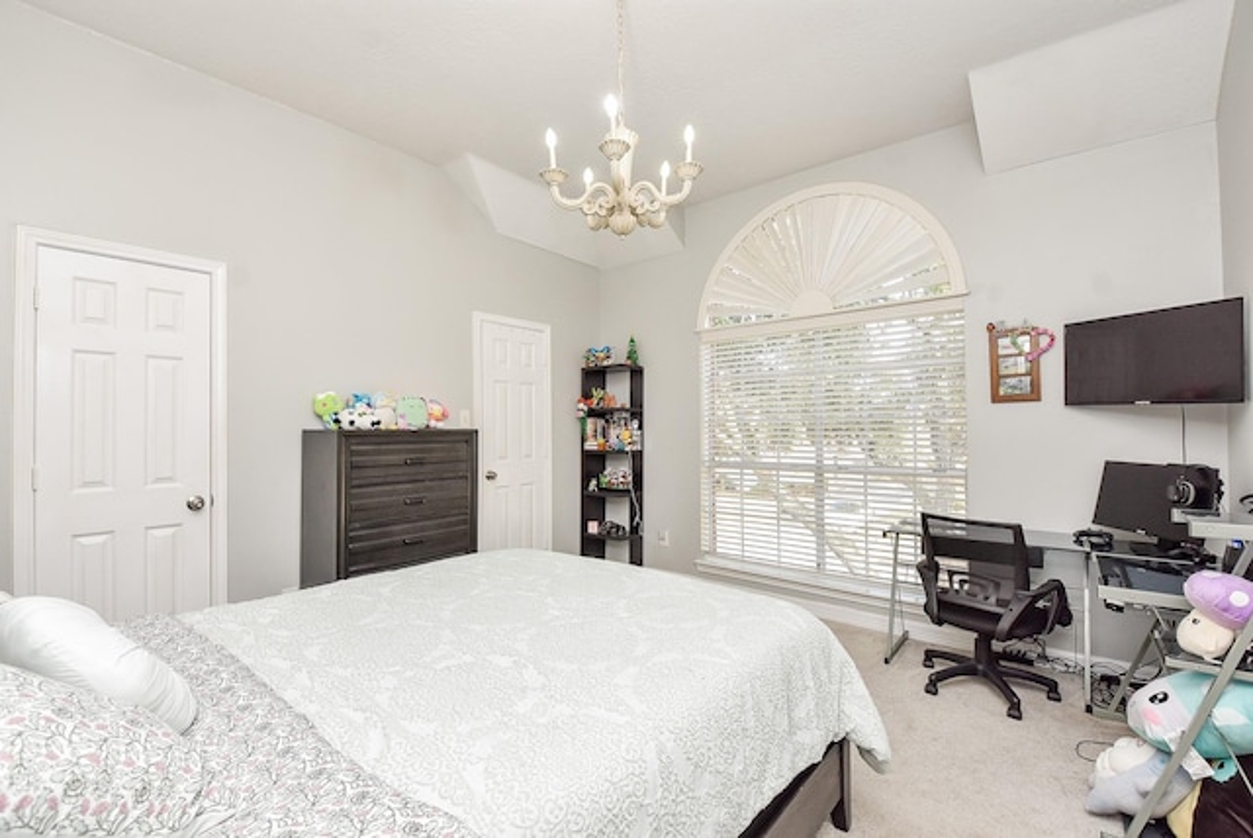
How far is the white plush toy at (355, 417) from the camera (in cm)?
315.6
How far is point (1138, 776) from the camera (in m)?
1.820
